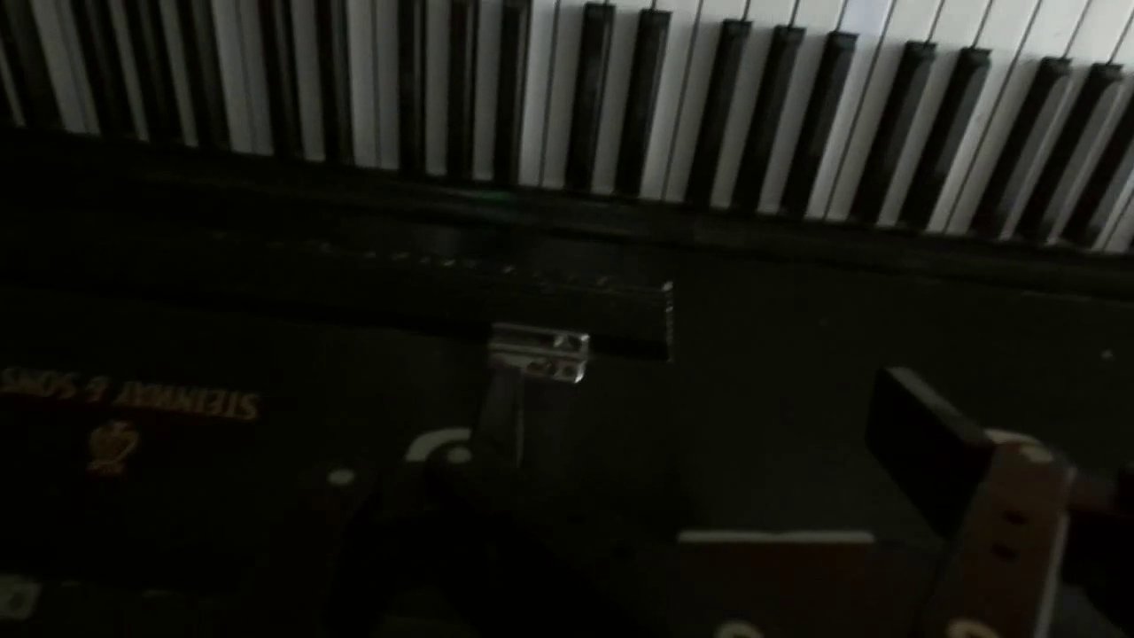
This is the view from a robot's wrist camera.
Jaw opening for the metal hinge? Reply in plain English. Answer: The true width of the metal hinge is 2.2 cm.
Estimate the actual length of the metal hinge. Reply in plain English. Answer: Based on the photo, the length of the metal hinge is estimated at 4.7 cm.
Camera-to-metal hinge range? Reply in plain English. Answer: From the lens, the metal hinge is about 29.2 cm away.
